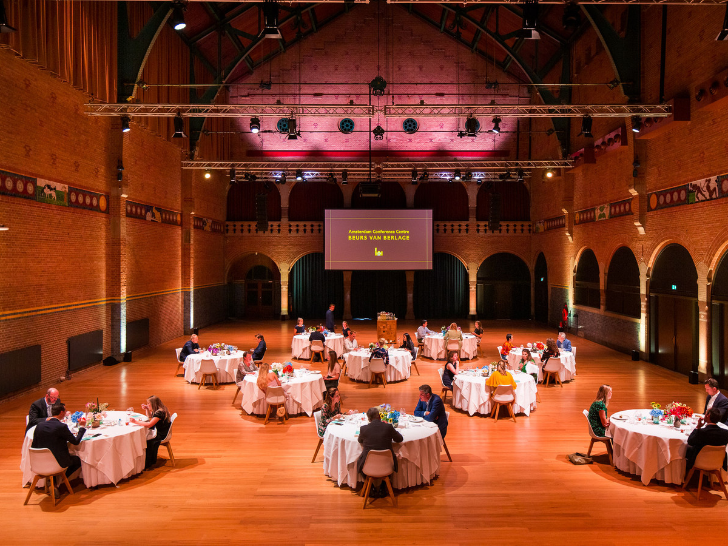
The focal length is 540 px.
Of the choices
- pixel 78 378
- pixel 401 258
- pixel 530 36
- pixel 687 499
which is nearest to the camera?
pixel 687 499

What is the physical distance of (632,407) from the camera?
371 inches

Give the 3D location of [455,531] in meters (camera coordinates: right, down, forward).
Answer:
(0.90, 2.53, 5.22)

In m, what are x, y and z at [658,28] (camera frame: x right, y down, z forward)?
(7.13, -5.91, 12.78)

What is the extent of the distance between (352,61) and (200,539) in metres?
21.1

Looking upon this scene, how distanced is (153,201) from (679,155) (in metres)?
14.1

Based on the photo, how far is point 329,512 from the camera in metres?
5.68

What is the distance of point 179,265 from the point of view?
18.6 metres

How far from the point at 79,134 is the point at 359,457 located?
10.3m

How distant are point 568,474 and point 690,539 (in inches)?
67.9

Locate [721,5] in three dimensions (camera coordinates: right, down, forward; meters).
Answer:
(7.00, -5.24, 10.32)

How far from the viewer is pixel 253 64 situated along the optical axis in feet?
73.7

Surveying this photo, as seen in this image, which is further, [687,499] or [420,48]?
[420,48]

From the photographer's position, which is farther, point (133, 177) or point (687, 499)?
point (133, 177)

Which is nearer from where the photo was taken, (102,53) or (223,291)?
(102,53)

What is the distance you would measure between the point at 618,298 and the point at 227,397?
11.3m

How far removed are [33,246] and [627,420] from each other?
35.9 ft

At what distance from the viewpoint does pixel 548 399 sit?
34.2 ft

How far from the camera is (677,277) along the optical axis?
40.3 ft

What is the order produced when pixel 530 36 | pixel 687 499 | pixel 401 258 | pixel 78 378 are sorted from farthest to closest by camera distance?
1. pixel 401 258
2. pixel 78 378
3. pixel 530 36
4. pixel 687 499

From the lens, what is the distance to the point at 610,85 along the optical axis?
518 inches

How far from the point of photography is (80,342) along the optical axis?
40.8 ft

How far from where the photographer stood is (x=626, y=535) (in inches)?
200
